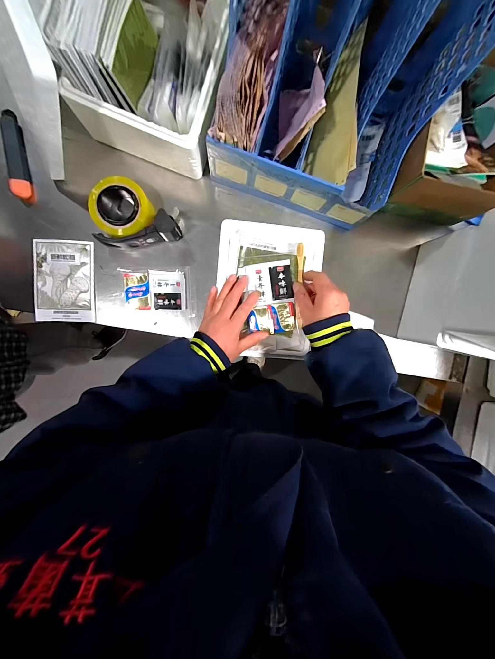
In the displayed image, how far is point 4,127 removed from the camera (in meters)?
0.49

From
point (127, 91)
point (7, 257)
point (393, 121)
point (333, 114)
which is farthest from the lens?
point (7, 257)

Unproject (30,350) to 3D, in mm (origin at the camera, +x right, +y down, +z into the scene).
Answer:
(-608, 58, 713)

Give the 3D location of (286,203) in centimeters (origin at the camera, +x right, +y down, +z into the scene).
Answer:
(8.3, -26.9, 54.5)

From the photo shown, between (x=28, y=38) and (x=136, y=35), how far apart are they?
143mm

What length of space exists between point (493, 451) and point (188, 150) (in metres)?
0.87

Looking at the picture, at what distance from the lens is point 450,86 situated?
0.35m

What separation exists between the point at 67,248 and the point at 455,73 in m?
0.70

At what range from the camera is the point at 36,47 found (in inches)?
12.59

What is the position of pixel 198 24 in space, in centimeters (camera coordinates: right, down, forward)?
(-7.8, -48.2, 40.3)

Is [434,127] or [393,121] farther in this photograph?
[393,121]

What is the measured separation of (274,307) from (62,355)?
0.80 m

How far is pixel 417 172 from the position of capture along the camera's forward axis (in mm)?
423

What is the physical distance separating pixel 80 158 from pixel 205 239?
30.5cm

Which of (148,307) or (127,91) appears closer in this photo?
(127,91)

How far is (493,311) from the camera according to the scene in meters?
0.40

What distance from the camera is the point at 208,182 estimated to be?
553 millimetres

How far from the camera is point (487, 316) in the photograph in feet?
1.32

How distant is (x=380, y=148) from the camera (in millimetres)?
513

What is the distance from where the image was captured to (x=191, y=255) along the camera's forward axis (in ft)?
1.80

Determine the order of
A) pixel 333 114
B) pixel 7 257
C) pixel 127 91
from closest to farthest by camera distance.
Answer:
1. pixel 127 91
2. pixel 333 114
3. pixel 7 257

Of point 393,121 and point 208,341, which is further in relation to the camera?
point 393,121

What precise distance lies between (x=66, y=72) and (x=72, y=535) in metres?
0.58
